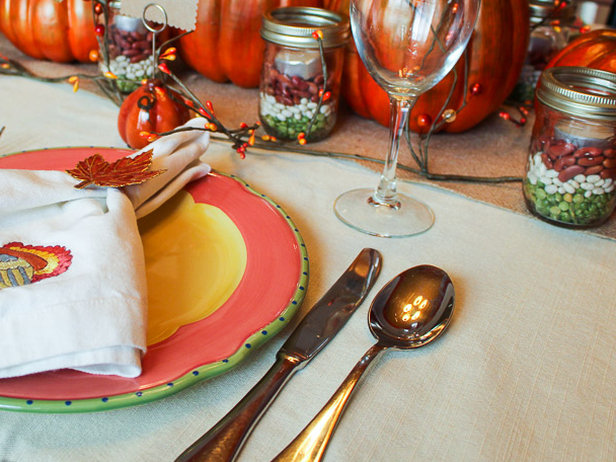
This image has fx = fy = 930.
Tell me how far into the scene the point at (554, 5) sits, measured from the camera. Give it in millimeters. 825
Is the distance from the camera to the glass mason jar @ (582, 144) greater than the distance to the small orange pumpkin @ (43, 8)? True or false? False.
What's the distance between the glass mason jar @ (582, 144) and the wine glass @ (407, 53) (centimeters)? 13.1
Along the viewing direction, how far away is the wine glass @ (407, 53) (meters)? 0.578
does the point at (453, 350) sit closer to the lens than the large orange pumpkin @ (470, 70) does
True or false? True.
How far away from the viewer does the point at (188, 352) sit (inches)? 18.5
